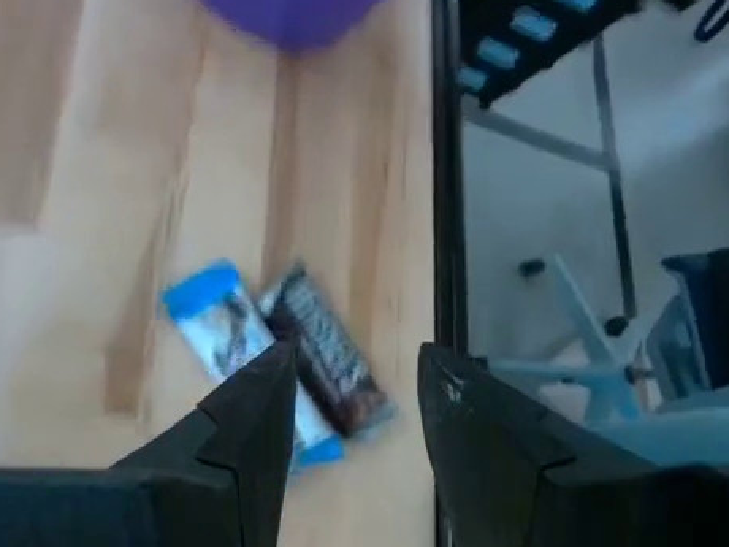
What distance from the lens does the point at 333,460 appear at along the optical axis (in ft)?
0.731

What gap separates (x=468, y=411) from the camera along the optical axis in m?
0.080

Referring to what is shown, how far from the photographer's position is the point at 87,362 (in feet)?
0.589

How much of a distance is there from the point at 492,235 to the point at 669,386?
2.126ft

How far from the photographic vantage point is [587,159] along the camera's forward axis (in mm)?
1985

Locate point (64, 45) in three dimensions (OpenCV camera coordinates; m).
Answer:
(-0.124, -0.094, 0.200)

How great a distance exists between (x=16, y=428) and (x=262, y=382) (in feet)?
0.445

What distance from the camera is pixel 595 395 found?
4.966 feet

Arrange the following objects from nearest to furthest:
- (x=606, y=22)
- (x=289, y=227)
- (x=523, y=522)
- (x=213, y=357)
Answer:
(x=523, y=522) < (x=213, y=357) < (x=289, y=227) < (x=606, y=22)

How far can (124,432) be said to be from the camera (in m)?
0.181

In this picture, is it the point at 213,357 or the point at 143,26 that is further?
the point at 143,26

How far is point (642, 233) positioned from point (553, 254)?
0.569 meters

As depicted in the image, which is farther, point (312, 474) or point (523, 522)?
point (312, 474)

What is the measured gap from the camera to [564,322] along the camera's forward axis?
66.35 inches

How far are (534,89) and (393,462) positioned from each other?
1.927m

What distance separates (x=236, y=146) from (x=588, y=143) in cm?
204.5

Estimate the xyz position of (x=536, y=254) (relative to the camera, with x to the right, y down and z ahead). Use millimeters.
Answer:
(543, -60, 1696)

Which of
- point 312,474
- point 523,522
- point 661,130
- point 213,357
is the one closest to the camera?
point 523,522

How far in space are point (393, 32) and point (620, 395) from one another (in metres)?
1.435

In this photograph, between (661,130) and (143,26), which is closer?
(143,26)

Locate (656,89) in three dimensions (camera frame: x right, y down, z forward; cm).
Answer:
(129.3, -81.9, 241.0)

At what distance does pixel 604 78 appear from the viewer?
219.1 cm

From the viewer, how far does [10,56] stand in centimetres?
18.8
